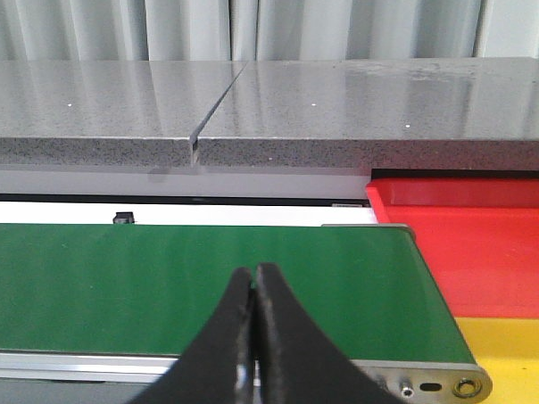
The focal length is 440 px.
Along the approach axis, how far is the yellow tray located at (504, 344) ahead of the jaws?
170 millimetres.
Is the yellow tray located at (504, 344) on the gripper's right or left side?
Right.
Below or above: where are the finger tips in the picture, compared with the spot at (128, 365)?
Above.
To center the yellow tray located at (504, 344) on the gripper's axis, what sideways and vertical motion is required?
185 millimetres to the right; 160 millimetres down.
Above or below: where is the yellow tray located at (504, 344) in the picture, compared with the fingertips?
Below.
